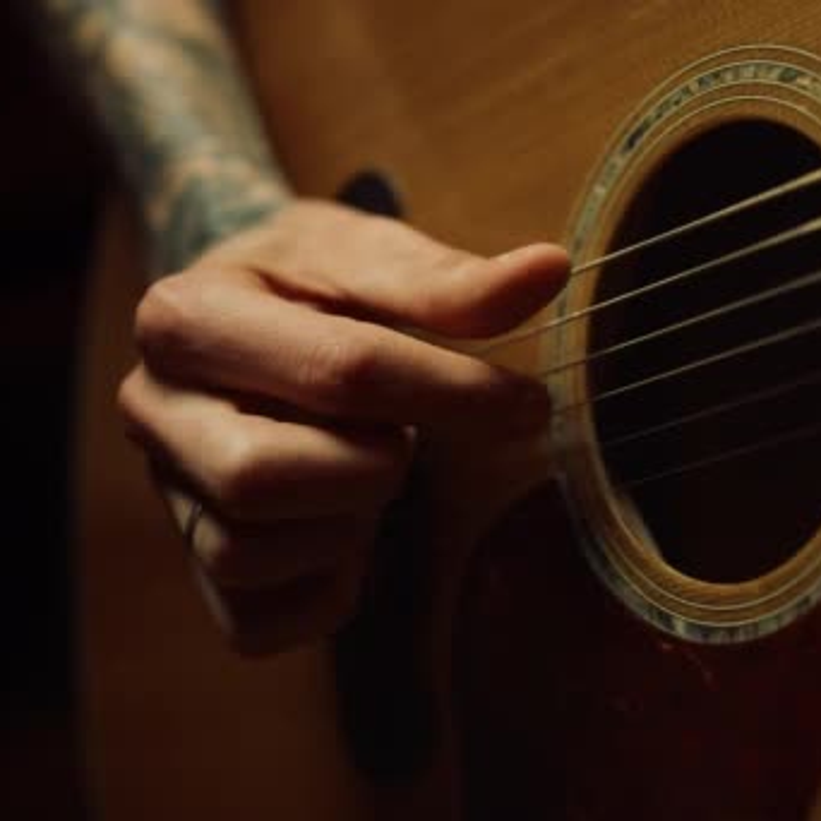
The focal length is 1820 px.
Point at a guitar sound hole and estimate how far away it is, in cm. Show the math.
Position in the image: (718, 361)
Edge pixels: (723, 582), (747, 121)
Apparent size = sqrt((747 - 723)^2 + (582 - 121)^2) = 462 px
Physical size: about 11.1 cm
Depth = focal length * physical size / apparent size = 1820 * 11.1 / 462 = 43.7 cm
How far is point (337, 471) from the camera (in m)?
0.407
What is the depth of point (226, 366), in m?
0.414
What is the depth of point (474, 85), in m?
0.470
